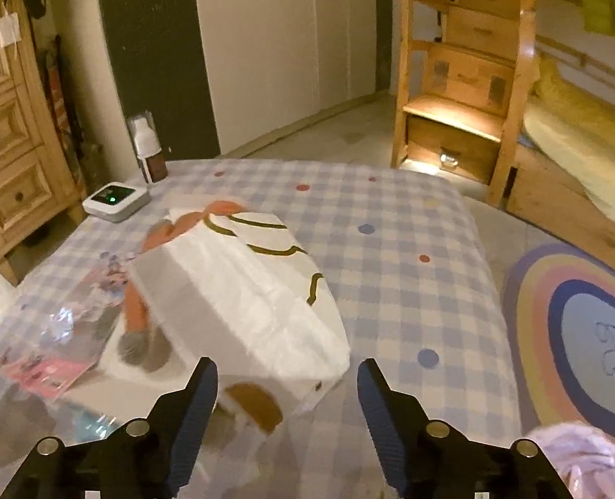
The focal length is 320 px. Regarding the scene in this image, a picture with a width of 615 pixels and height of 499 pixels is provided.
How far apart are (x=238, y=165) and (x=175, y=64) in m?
0.88

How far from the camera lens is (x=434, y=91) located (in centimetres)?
131.8

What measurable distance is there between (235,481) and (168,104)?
1191 millimetres

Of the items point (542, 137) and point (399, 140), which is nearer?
point (542, 137)

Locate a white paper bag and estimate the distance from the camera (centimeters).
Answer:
(247,293), 18.0 centimeters

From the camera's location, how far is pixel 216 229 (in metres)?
0.19

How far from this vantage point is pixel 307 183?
1.175 feet

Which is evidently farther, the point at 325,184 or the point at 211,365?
the point at 325,184

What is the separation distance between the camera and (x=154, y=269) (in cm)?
16.2

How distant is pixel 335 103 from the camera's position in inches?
74.81

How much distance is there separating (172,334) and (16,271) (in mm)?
1268

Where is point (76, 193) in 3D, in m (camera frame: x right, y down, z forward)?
(-0.864, -0.241, 0.982)

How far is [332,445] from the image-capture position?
0.477 feet

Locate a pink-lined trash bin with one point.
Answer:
(586, 475)

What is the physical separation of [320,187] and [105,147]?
3.796 ft

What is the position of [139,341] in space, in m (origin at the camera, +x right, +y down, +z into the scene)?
(-0.090, 0.048, 0.151)

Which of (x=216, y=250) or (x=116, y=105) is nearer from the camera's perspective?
(x=216, y=250)

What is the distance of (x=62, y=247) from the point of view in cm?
29.6

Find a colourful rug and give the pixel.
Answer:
(612,340)

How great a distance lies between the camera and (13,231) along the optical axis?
77.3 cm
